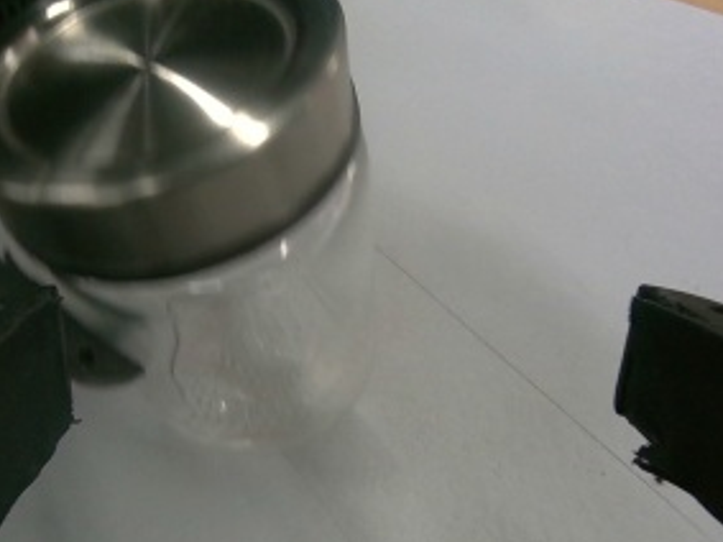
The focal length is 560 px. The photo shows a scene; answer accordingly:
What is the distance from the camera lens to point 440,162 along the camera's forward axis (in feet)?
1.01

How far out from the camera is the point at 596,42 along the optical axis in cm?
38.2

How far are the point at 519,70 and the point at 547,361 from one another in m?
0.21

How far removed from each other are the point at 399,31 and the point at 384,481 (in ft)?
1.02

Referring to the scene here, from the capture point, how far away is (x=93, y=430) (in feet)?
0.68

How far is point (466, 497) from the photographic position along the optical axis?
197mm

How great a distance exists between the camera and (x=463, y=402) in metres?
0.22

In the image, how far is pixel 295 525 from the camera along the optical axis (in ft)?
0.62

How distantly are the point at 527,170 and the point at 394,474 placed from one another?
0.583 ft

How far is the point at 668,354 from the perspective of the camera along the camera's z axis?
0.287 ft

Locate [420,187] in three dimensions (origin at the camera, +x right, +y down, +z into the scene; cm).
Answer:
(2.9, -4.3, 29.6)

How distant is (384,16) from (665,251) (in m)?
0.26

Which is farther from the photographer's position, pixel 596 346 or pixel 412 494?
pixel 596 346

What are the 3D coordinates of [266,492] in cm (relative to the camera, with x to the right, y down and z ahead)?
(-3.4, 7.9, 19.6)

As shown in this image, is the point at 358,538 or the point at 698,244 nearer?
the point at 358,538

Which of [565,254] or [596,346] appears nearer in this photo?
[596,346]

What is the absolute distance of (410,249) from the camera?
268 millimetres

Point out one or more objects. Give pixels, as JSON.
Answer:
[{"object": "glass jar", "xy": [261, 336]}]
